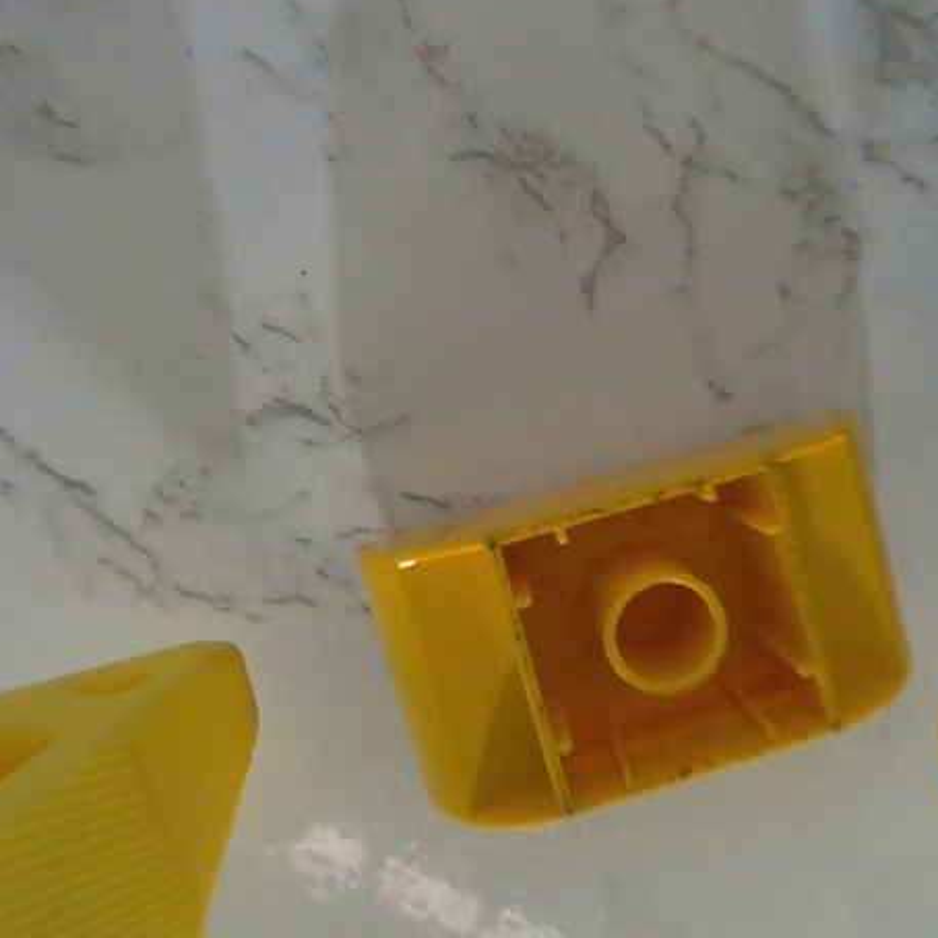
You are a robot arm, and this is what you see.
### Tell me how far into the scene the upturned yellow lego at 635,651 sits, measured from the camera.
approx. 90 millimeters

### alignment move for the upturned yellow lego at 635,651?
right: 4 millimeters, up: 8 millimeters

